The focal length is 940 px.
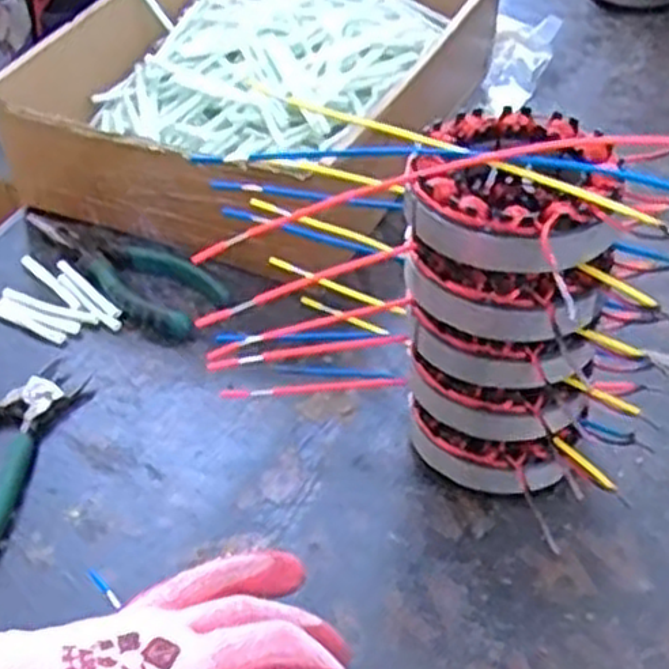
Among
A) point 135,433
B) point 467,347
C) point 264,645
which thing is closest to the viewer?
point 264,645

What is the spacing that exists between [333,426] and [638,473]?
15.3 centimetres

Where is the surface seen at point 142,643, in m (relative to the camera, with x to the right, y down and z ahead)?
(-0.066, 0.106, 0.322)

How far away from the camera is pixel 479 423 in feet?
1.41

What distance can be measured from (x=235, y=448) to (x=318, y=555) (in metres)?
0.08

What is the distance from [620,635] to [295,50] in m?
0.45

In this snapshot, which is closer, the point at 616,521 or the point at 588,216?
the point at 588,216

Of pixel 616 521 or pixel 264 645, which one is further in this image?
pixel 616 521

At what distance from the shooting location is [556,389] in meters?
0.42

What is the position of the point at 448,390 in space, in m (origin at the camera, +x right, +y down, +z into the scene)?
(0.052, 0.026, 0.428)

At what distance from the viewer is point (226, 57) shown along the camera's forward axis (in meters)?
0.68

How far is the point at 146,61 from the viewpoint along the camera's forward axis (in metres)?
0.67

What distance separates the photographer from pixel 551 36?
80.1 cm

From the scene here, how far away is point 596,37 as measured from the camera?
826mm

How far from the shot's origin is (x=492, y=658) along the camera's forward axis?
39.4 cm

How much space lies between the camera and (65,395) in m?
0.51

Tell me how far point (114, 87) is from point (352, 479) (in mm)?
359

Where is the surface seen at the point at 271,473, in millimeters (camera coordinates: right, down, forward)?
(-32, 70, 470)

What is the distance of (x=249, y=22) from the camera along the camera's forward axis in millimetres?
697

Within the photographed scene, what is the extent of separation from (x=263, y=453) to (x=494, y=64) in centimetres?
43.0

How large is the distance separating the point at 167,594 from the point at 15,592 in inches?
4.27

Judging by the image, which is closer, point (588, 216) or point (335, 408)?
point (588, 216)

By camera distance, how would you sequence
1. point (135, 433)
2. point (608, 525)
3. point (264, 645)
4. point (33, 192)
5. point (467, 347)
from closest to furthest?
point (264, 645), point (467, 347), point (608, 525), point (135, 433), point (33, 192)
